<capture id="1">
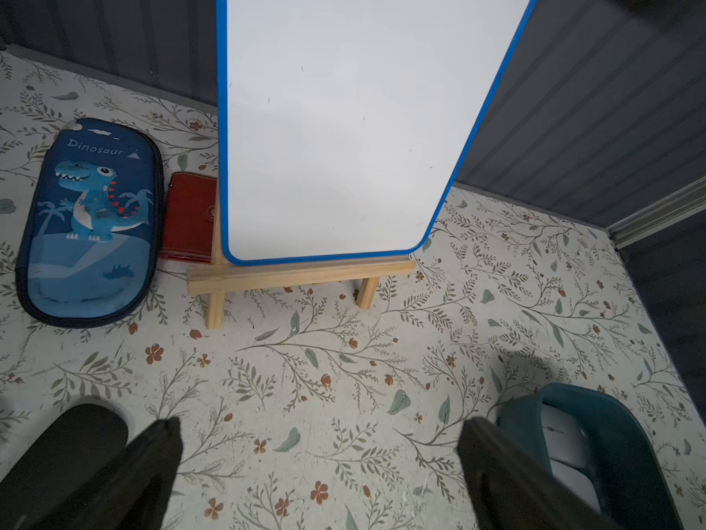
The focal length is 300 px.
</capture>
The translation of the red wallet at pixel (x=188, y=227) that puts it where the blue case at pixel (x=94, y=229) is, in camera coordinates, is 68 millimeters to the left, 7 millimeters down and 50 millimeters back.
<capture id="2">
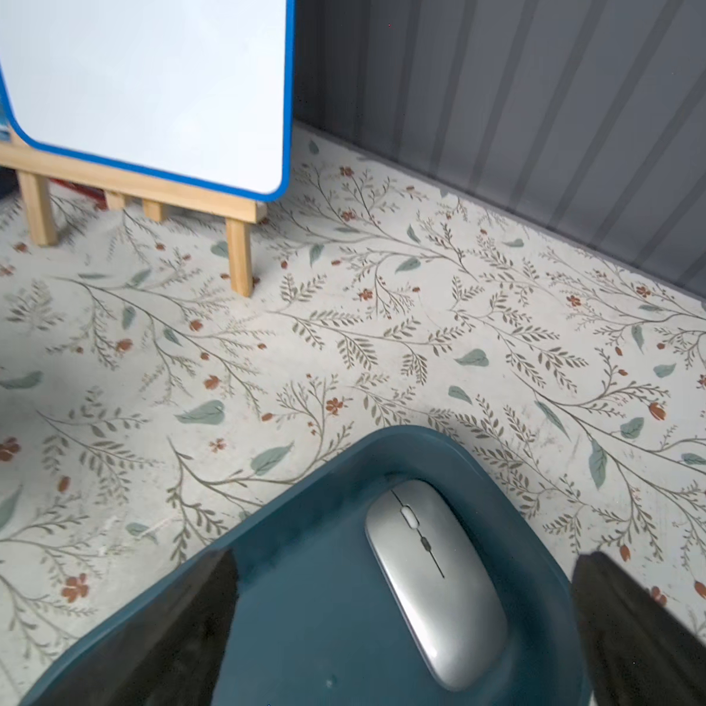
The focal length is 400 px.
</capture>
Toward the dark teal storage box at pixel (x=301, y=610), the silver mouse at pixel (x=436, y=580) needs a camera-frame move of 81 millimeters to the left, 16 millimeters down and 0 millimeters back.
